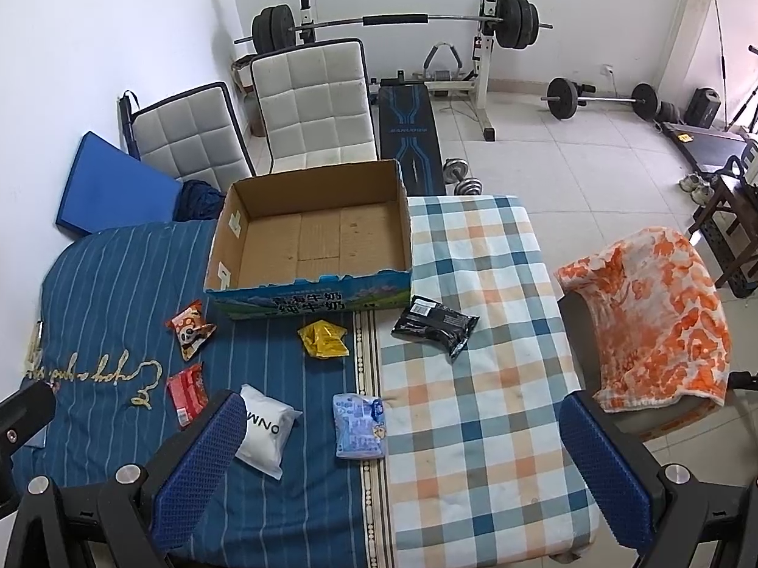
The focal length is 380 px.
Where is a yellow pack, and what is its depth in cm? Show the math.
Position in the image: (322, 339)
Edge pixels: (322, 320), (324, 359)
Size in the image = √((324 − 322)² + (359 − 320)²) = 39 px
Real size ≈ 6.0 cm
Distance from the camera = focal length × real size / size in the image = 380 × 6.0 / 39 = 58.5 cm
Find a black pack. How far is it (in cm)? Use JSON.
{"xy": [435, 326], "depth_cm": 58.9}
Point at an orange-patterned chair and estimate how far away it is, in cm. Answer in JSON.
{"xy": [662, 316], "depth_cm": 56.9}
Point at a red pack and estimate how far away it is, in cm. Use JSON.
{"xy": [187, 392], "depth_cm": 51.5}
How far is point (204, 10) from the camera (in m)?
1.291
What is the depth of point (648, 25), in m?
1.647
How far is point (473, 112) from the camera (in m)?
2.127
